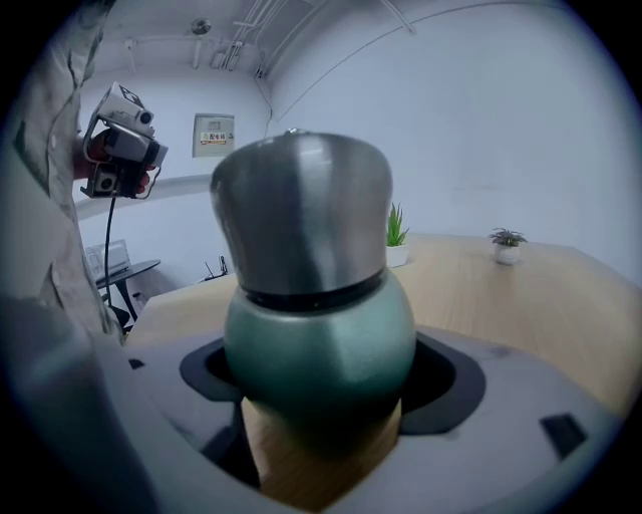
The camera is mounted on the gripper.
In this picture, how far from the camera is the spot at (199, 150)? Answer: 1.17 meters.
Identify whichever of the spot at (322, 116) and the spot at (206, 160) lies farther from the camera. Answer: The spot at (206, 160).
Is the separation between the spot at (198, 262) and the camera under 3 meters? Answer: Yes.
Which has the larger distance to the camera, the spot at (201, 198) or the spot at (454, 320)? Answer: The spot at (201, 198).
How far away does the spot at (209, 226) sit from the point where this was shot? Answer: 1.45 meters.
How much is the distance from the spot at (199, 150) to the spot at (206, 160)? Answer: 0.15 meters.
